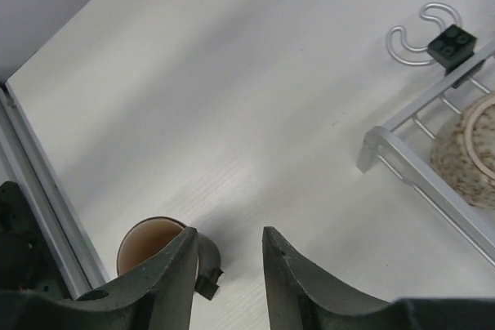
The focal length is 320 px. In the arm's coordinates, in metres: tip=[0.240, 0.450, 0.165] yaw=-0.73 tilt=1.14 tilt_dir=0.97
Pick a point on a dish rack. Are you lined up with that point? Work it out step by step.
Dish rack: pixel (393, 143)
Where the gripper would land, going straight down: (277, 252)
Error right in the image: about 0.086 m
Error up in the image: about 0.058 m
Image right, in the arm's axes = (cos(yaw), sin(yaw)) = (cos(-0.73), sin(-0.73)) = (0.745, -0.667)
Image up, in the arm's axes = (-sin(yaw), cos(yaw)) = (0.667, 0.745)
Move = error right * image right + error up * image up = 0.086 * (0.745, -0.667) + 0.058 * (0.667, 0.745) = (0.103, -0.014) m
Target = tip + move = (0.240, 0.450) + (0.103, -0.014) = (0.343, 0.436) m
Distance to move = sqrt(0.103^2 + (-0.014)^2) = 0.104 m
Lined up (within 0.02 m)? 0.104 >= 0.02, so no
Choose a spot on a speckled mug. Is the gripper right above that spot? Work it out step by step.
Speckled mug: pixel (465, 147)
Where the gripper would land, going straight down: (277, 252)
Error right in the image: about 0.125 m
Error up in the image: about 0.053 m
Image right, in the arm's axes = (cos(yaw), sin(yaw)) = (cos(-0.73), sin(-0.73)) = (0.745, -0.667)
Image up, in the arm's axes = (-sin(yaw), cos(yaw)) = (0.667, 0.745)
Move = error right * image right + error up * image up = 0.125 * (0.745, -0.667) + 0.053 * (0.667, 0.745) = (0.128, -0.044) m
Target = tip + move = (0.240, 0.450) + (0.128, -0.044) = (0.368, 0.406) m
Distance to move = sqrt(0.128^2 + (-0.044)^2) = 0.135 m
Lined up (within 0.02 m)? 0.135 >= 0.02, so no
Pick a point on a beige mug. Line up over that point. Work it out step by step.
Beige mug: pixel (149, 236)
Where the gripper would land, going straight down: (277, 252)
Error right in the image: about -0.094 m
Error up in the image: about 0.010 m
Image right, in the arm's axes = (cos(yaw), sin(yaw)) = (cos(-0.73), sin(-0.73)) = (0.745, -0.667)
Image up, in the arm's axes = (-sin(yaw), cos(yaw)) = (0.667, 0.745)
Move = error right * image right + error up * image up = -0.094 * (0.745, -0.667) + 0.010 * (0.667, 0.745) = (-0.063, 0.070) m
Target = tip + move = (0.240, 0.450) + (-0.063, 0.070) = (0.177, 0.520) m
Distance to move = sqrt((-0.063)^2 + 0.070^2) = 0.094 m
Lined up before moving (within 0.02 m)? 0.094 >= 0.02, so no
